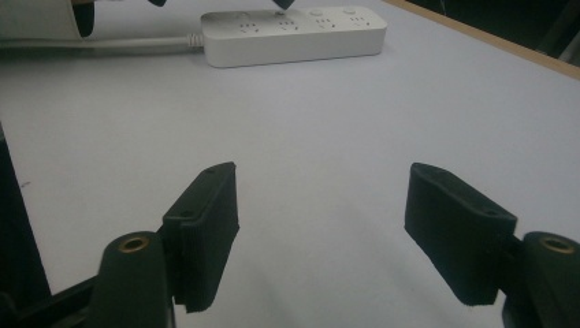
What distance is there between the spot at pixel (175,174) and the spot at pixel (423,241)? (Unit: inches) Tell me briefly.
Approximately 6.4 inches.
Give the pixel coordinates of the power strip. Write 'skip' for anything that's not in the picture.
(294,32)
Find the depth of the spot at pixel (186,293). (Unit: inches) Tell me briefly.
Close to 2.7 inches.
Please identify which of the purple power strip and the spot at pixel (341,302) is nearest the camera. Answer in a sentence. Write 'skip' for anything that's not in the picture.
skip
